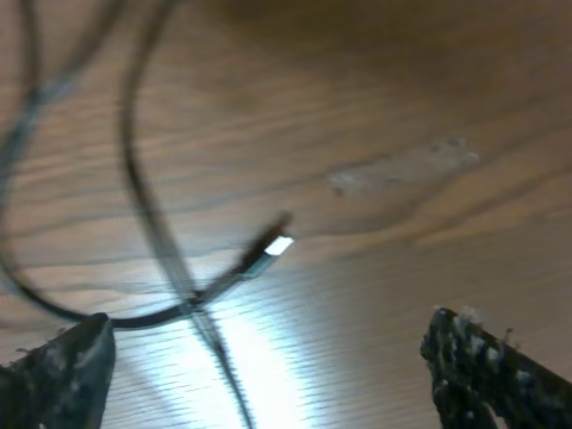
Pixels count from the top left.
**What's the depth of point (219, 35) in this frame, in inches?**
Roughly 8 inches

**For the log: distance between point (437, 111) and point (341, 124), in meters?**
Roughly 0.05 meters

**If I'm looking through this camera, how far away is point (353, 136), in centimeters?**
Roughly 21 centimeters

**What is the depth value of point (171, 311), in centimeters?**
Roughly 22 centimeters

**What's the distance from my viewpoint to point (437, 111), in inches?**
Roughly 8 inches

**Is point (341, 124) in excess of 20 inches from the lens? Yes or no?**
No

